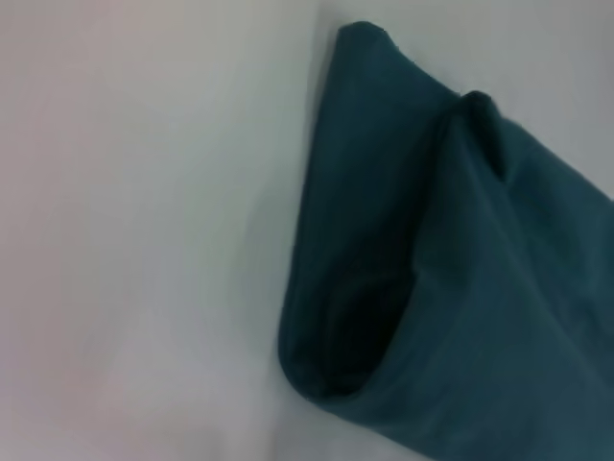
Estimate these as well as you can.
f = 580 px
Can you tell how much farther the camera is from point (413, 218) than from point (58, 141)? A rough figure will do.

Point (413, 218) is 8 cm farther back.

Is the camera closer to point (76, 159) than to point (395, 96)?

yes

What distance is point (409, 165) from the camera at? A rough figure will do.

26 cm from the camera.

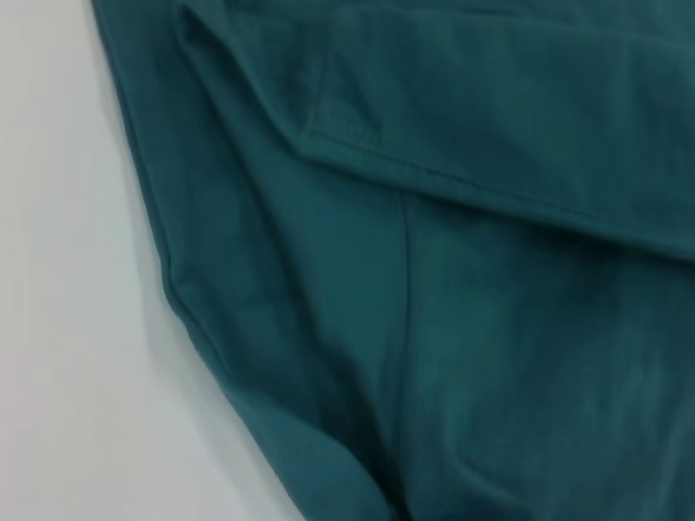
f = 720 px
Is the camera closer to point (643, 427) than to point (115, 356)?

no

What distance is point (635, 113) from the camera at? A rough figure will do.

28 cm from the camera.

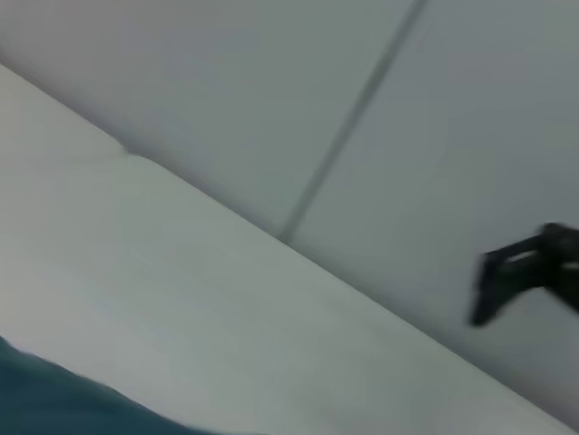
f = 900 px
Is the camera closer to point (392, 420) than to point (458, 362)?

yes

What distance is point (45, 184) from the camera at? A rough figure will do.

71 cm from the camera.

